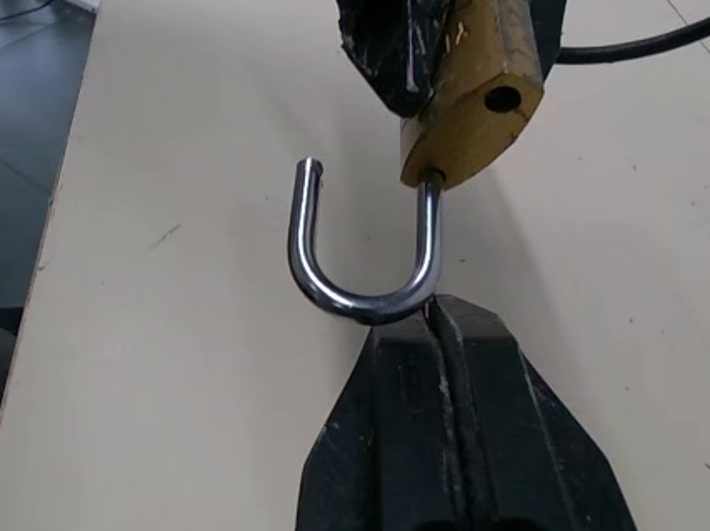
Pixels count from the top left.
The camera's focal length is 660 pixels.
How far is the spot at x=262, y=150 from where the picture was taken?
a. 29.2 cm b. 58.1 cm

a

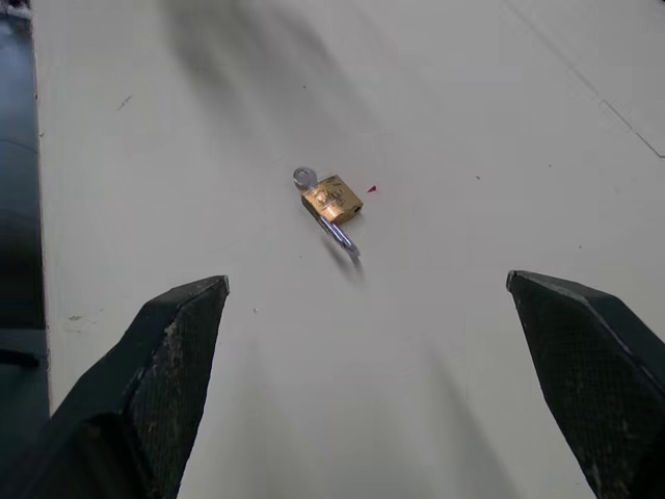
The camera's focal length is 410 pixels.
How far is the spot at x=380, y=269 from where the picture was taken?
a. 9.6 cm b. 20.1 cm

b

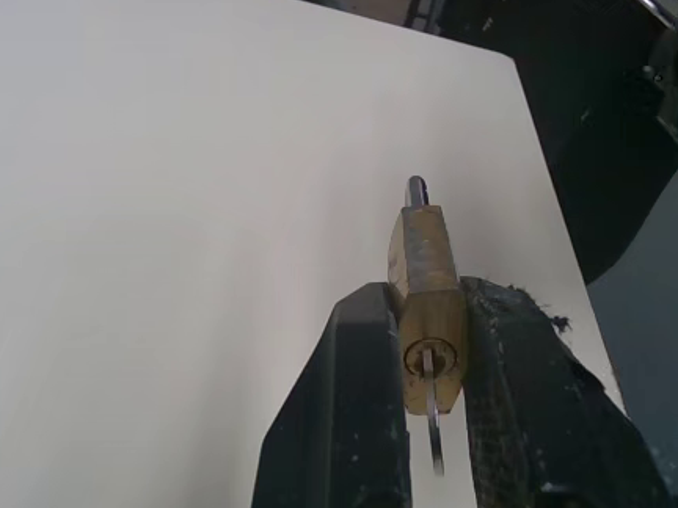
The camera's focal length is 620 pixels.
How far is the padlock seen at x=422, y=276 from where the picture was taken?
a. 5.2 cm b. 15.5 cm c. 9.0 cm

c

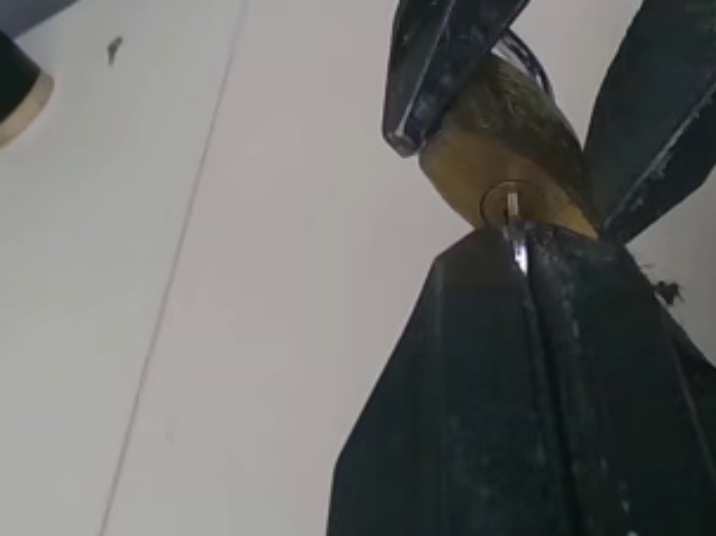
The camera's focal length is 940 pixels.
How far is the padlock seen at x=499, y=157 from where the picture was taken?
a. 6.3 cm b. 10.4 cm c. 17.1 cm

b

